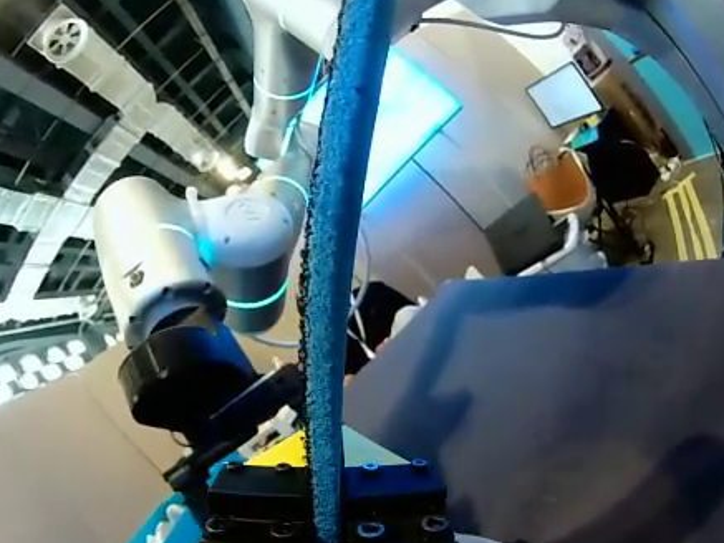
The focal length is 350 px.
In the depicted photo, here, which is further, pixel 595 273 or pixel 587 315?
pixel 595 273

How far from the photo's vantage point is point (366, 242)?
2.04m

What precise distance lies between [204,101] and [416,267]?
5.65 m

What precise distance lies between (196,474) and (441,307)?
0.73 m

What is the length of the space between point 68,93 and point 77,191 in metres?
1.61

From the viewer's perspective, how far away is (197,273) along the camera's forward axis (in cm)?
25.0

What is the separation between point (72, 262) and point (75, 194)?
67.05 inches

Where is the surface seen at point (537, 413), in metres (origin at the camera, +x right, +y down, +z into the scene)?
(0.170, 0.130, 0.284)

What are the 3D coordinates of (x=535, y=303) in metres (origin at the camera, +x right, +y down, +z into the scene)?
(0.253, 0.043, 0.462)

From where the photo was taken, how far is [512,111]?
2.12 m

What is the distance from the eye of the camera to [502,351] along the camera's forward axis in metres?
0.44

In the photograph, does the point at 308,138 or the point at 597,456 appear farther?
the point at 308,138

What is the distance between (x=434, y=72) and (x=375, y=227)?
119.1 centimetres

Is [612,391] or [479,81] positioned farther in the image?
[479,81]

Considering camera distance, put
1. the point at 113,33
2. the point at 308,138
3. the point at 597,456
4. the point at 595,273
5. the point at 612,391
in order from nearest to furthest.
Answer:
1. the point at 597,456
2. the point at 612,391
3. the point at 595,273
4. the point at 308,138
5. the point at 113,33

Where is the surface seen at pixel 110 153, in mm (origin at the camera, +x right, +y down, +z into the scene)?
(-3865, -1954, 4224)

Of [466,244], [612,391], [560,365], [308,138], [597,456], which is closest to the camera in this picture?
[597,456]

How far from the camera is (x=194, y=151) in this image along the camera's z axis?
221.29 inches

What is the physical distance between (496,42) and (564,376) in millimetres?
2752

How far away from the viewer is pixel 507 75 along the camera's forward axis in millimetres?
2131

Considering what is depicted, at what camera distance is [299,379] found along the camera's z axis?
0.691 feet

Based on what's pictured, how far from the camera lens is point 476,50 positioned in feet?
6.94

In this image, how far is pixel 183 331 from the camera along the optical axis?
0.17 m
